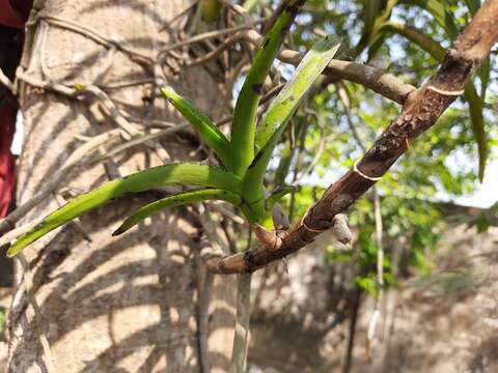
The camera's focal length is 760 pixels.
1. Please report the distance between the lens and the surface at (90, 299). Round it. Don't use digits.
twenty-two inches
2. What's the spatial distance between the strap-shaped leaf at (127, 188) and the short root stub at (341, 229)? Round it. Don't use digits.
five inches
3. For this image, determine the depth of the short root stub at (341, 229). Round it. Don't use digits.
sixteen inches
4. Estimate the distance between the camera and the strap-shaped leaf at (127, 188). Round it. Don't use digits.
seventeen inches
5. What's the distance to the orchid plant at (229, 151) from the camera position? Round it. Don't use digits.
eighteen inches
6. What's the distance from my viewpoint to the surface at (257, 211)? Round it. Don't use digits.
eighteen inches
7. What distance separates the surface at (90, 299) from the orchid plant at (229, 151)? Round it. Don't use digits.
eight inches
